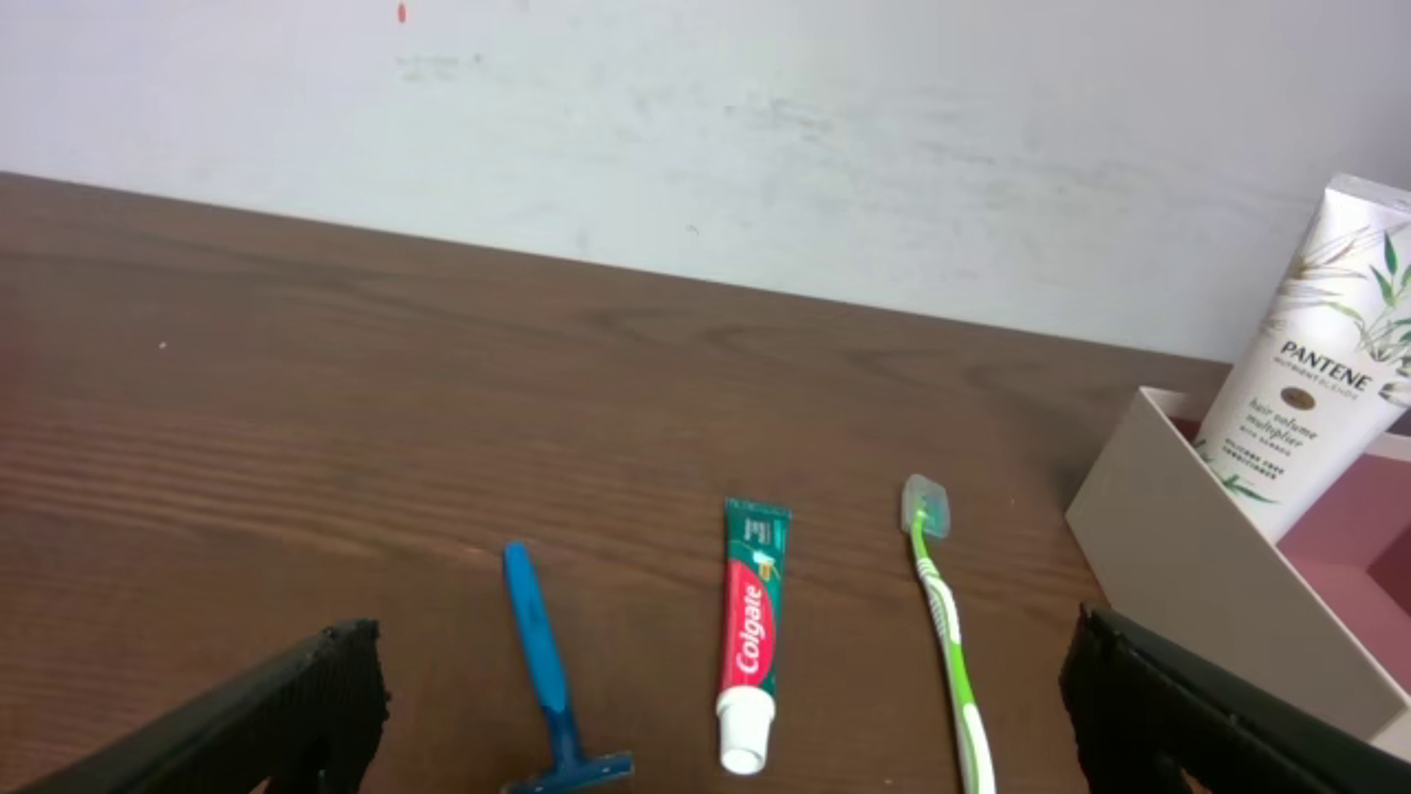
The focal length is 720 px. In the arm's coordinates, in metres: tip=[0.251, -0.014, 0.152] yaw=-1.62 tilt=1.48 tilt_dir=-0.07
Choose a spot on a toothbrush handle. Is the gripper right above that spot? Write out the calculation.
Toothbrush handle: pixel (962, 695)
Spot straight below the gripper: below the picture
Gap right in the picture ≈ 0.134 m
Gap up in the picture ≈ 0.118 m
Picture right, in the arm's axes = (cos(yaw), sin(yaw)) = (cos(-1.62), sin(-1.62)) = (-0.049, -0.999)
Picture up, in the arm's axes = (-sin(yaw), cos(yaw)) = (0.999, -0.049)
Move = gap right × picture right + gap up × picture up = 0.134 × (-0.049, -0.999) + 0.118 × (0.999, -0.049) = (0.111, -0.140) m
Target = tip + move = (0.251, -0.014) + (0.111, -0.140) = (0.362, -0.154) m
Length of the move = √(0.111² + (-0.140)²) = 0.179 m
Lined up (within 0.02 m)? 0.179 ≥ 0.02, so no
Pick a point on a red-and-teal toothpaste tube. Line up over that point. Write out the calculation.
Red-and-teal toothpaste tube: pixel (757, 521)
Spot straight below the gripper: below the picture
Gap right in the picture ≈ 0.054 m
Gap up in the picture ≈ 0.205 m
Picture right, in the arm's axes = (cos(yaw), sin(yaw)) = (cos(-1.62), sin(-1.62)) = (-0.049, -0.999)
Picture up, in the arm's axes = (-sin(yaw), cos(yaw)) = (0.999, -0.049)
Move = gap right × picture right + gap up × picture up = 0.054 × (-0.049, -0.999) + 0.205 × (0.999, -0.049) = (0.202, -0.064) m
Target = tip + move = (0.251, -0.014) + (0.202, -0.064) = (0.453, -0.078) m
Length of the move = √(0.202² + (-0.064)²) = 0.212 m
Lined up before moving (within 0.02 m)? 0.212 ≥ 0.02, so no
